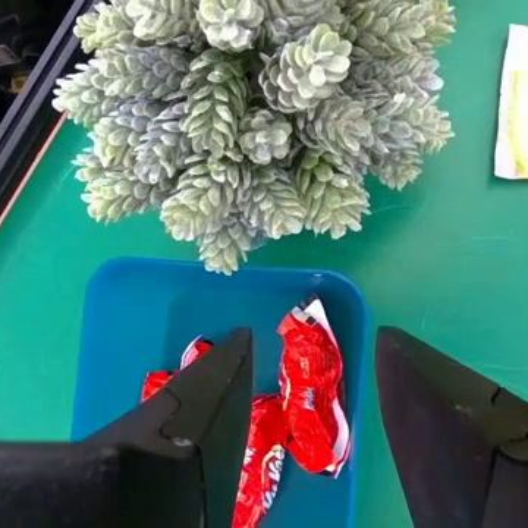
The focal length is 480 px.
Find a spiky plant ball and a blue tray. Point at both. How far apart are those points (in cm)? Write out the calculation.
Spiky plant ball: at (257, 109), depth ≈ 15.7 cm
Blue tray: at (110, 352), depth ≈ 23.1 cm
Difference across the image ≈ 11.7 cm
Depth difference = 23.1 − 15.7 = 7.4 cm
Straight-line distance = √(difference across the image² + depth difference²) = √(11.7² + 7.4²) = 13.8 cm
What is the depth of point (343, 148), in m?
0.15
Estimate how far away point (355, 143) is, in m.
0.15
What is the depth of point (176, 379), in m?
0.08
